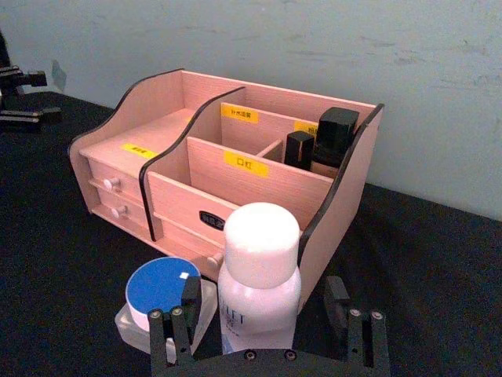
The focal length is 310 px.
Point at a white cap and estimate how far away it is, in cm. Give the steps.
Location: (262, 231)
Edges: (261, 203), (261, 288)
Span in the image = 288 - 203 = 85 px
Actual span ≈ 4.0 cm
Distance = focal length × actual span / span in the image = 310 × 4.0 / 85 = 14.6 cm
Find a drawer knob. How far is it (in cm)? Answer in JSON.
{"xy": [119, 211], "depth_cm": 34.4}
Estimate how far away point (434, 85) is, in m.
0.359
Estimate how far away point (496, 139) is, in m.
0.352
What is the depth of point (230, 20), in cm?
45.5
